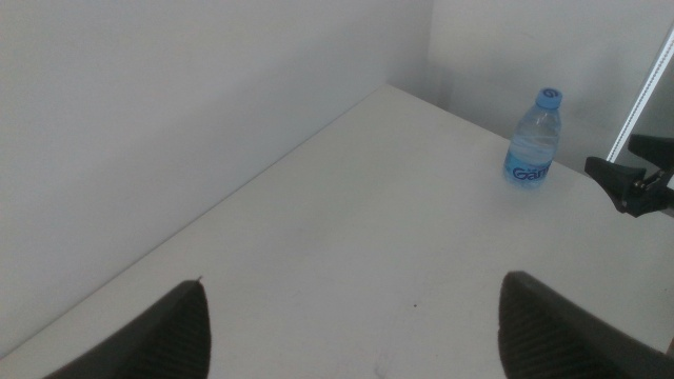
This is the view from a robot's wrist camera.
Determine the physical width of the bottle near (534, 141).
6.0 cm.
Please tell me how long the bottle near (534, 141) is.
15.5 cm.
